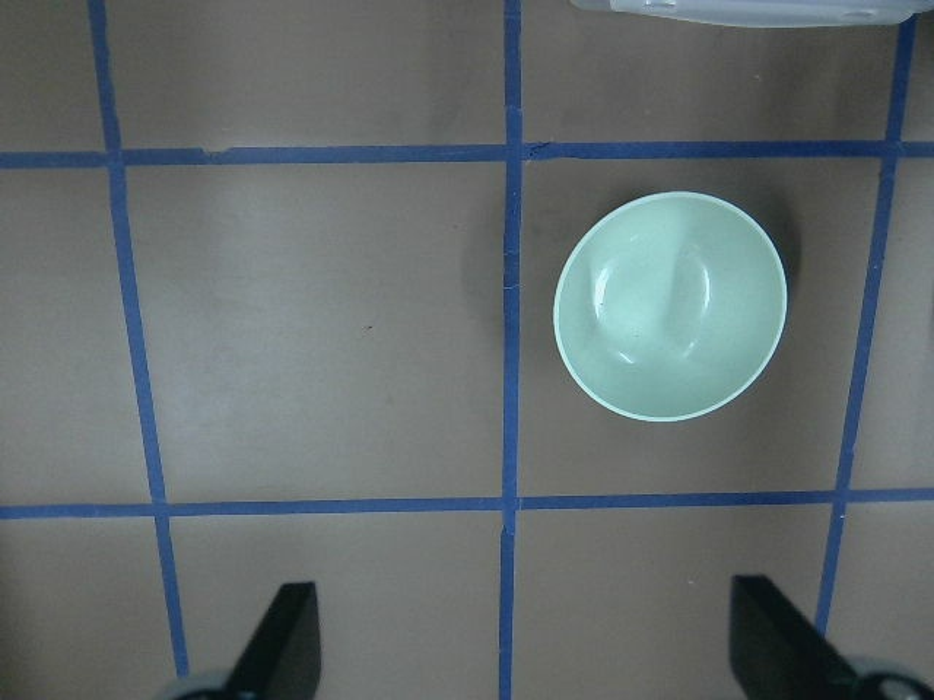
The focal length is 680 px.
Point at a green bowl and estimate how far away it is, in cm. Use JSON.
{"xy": [673, 292], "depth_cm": 44.0}
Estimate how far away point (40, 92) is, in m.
0.405
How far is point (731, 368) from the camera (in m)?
0.417
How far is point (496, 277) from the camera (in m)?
0.441
